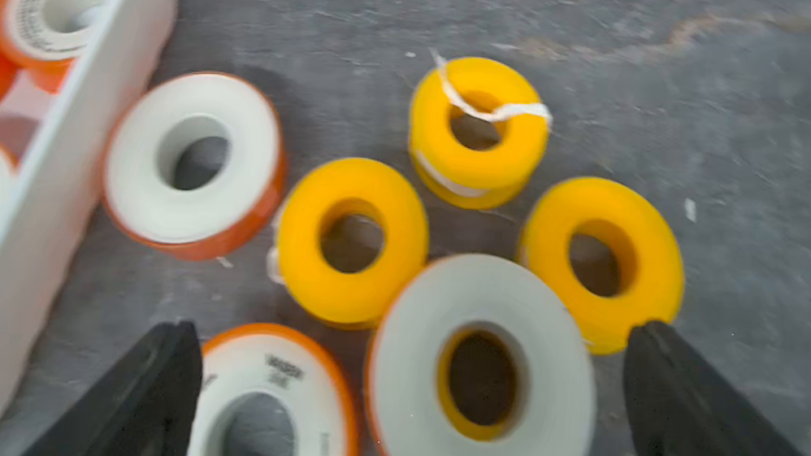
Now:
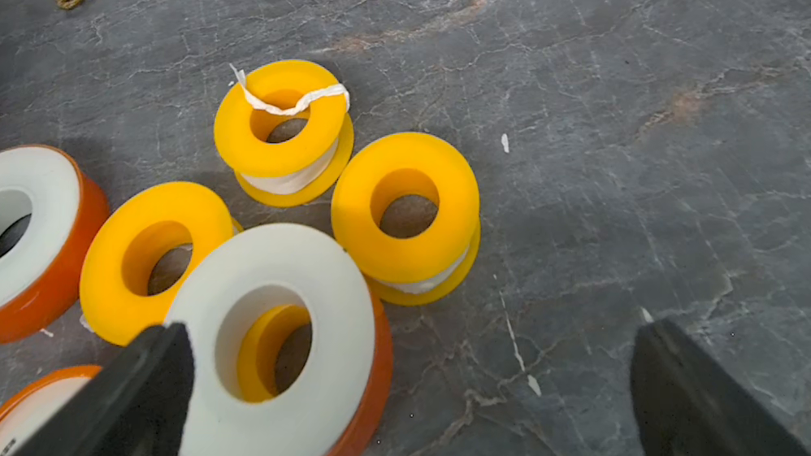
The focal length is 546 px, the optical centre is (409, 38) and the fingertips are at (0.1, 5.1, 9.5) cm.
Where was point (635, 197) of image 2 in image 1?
out of view
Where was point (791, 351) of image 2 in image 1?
out of view
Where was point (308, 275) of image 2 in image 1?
[528, 324]
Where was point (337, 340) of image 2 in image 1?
[558, 404]
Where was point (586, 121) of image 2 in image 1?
[778, 212]
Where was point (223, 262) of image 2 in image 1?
[440, 280]
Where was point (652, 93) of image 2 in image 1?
out of view
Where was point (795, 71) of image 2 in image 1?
out of view
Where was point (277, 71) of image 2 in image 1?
[477, 69]
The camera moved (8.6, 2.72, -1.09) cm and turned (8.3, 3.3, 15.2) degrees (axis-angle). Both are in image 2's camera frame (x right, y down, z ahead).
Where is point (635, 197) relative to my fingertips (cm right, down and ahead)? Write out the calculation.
In image 1: out of view, so can't triangulate
Depth ≈ 22.8 cm
Right of the camera ≈ 9.5 cm
Down from the camera ≈ 6.2 cm
Offset = (right, down, depth) - fingertips = (9.5, 6.2, 22.8) - (0.1, 5.1, 9.5) = (9.4, 1.1, 13.3) cm
Between the fingers? no
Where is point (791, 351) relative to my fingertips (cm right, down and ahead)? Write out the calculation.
In image 1: out of view, so can't triangulate
Depth ≈ 19.1 cm
Right of the camera ≈ 13.4 cm
Down from the camera ≈ 10.2 cm
Offset = (right, down, depth) - fingertips = (13.4, 10.2, 19.1) - (0.1, 5.1, 9.5) = (13.3, 5.1, 9.6) cm
Between the fingers? no
